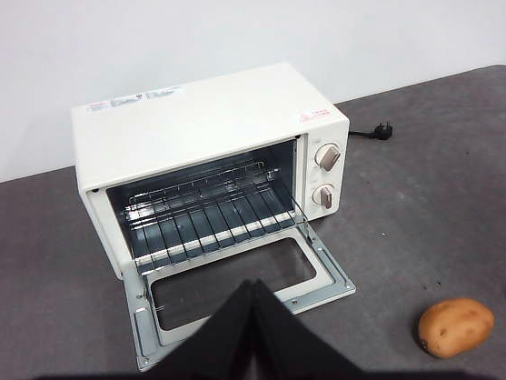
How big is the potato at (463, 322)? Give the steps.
Real size ≈ 9.2 cm
Edges: (419, 339), (491, 312)
Size in pixels = √((491 - 419)² + (339 - 312)²) = 77 px
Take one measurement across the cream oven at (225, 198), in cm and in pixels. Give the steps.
Real size ≈ 35.3 cm
Edges: (100, 241), (343, 159)
Size in pixels = √((343 - 100)² + (241 - 159)²) = 256 px
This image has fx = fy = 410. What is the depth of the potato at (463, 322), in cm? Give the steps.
Distance from the camera = focal length × real size / size in pixels = 410 × 9.2 / 77 = 49.0 cm
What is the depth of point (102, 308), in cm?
60.0
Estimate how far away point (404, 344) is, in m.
0.536
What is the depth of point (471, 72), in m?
1.053
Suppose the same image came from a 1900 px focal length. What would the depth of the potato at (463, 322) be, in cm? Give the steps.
Distance from the camera = focal length × real size / size in pixels = 1900 × 9.2 / 77 = 227.0 cm
